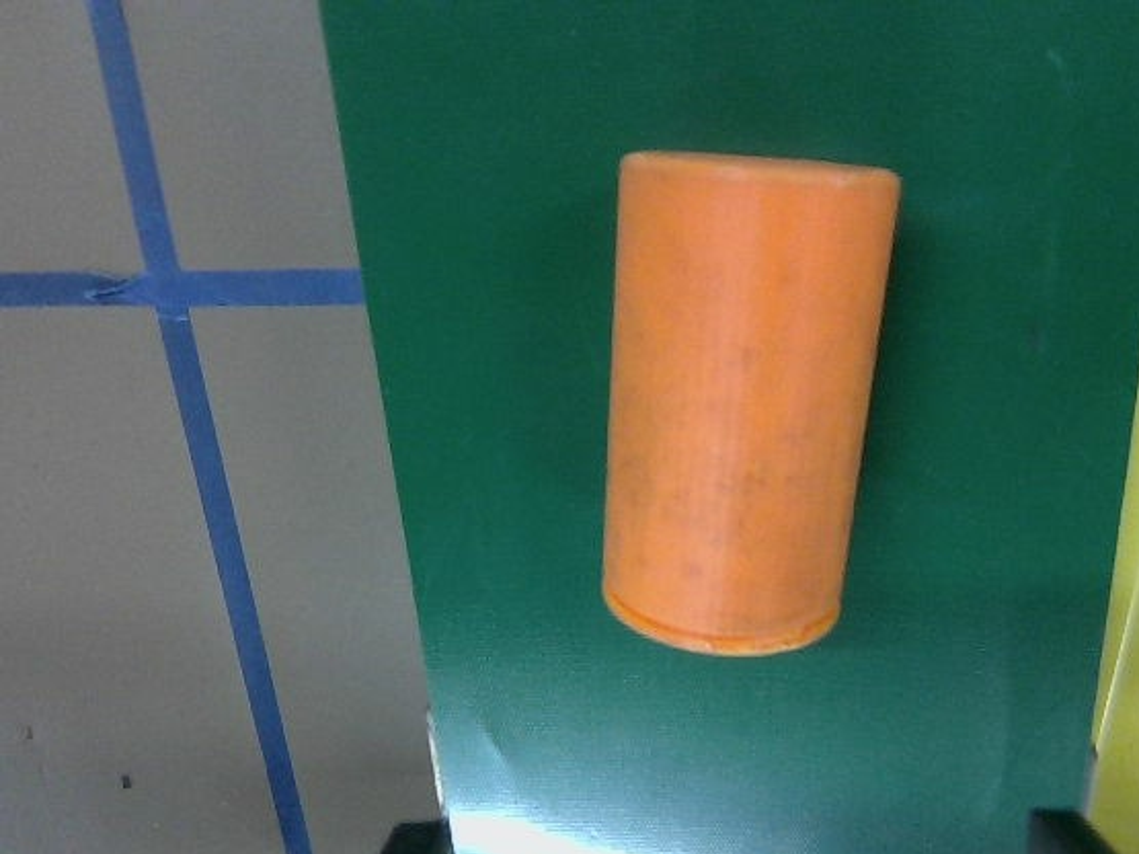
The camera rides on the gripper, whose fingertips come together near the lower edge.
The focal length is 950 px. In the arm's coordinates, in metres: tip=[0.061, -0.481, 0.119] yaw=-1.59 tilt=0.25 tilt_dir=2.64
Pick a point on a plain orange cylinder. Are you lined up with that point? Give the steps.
Plain orange cylinder: at (750, 257)
Spot straight below the gripper: (742, 671)
Gap right in the picture ≈ 0.002 m
Gap up in the picture ≈ 0.093 m
Picture right, in the arm's axes = (cos(yaw), sin(yaw)) = (cos(-1.59), sin(-1.59)) = (-0.019, -1.000)
Picture up, in the arm's axes = (-sin(yaw), cos(yaw)) = (1.000, -0.019)
Move = gap right × picture right + gap up × picture up = 0.002 × (-0.019, -1.000) + 0.093 × (1.000, -0.019) = (0.093, -0.004) m
New position = tip + move = (0.061, -0.481) + (0.093, -0.004) = (0.154, -0.485) m
Length of the move = √(0.093² + (-0.004)²) = 0.093 m
Lined up (within 0.02 m)? 0.093 ≥ 0.02, so no
